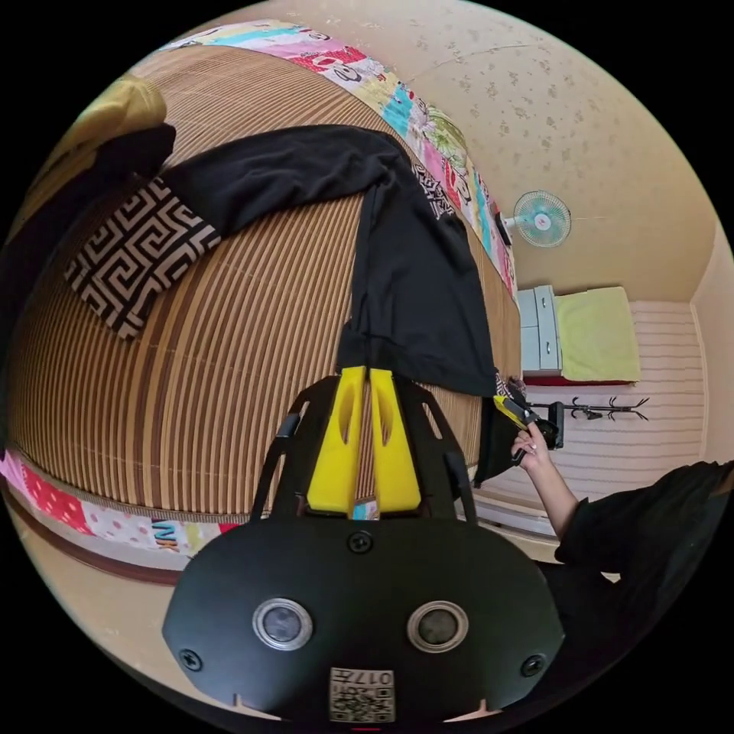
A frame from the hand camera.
the striped bamboo mat at <229, 367> distance to camera: 20.3 centimeters.
distance from camera to the black patterned long sleeve shirt at <413, 284>: 41.5 centimeters.
the striped bamboo mat at <229, 367> / the black patterned long sleeve shirt at <413, 284> distance: 36.5 centimeters.
dist pixel <300, 237> to pixel <270, 349>: 16.3 centimeters.
estimated 3D distance, pixel <185, 402> to pixel <234, 324>: 9.8 centimeters.
pixel <300, 237> camera distance: 25.4 centimeters.
